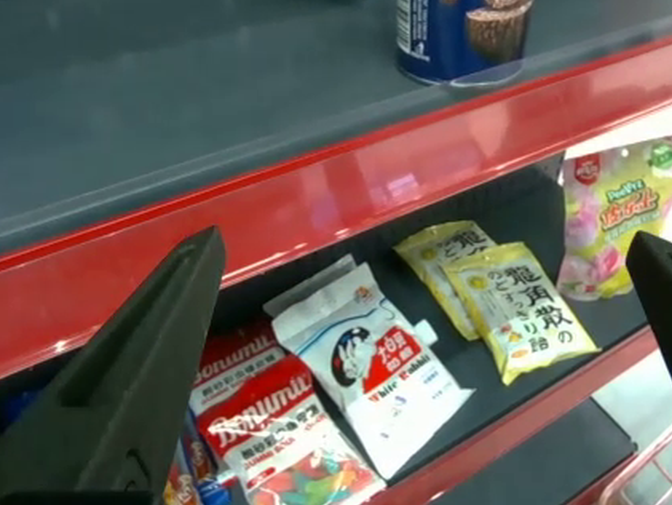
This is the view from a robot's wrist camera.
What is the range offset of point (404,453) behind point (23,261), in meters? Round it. 0.34m.
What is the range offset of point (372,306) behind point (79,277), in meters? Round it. 0.42m.
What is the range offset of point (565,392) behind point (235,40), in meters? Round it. 0.27m.
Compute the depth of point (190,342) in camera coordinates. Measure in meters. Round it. 0.11m.
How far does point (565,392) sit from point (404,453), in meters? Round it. 0.21m.
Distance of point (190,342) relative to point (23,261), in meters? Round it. 0.11m.
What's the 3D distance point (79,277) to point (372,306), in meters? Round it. 0.44m.
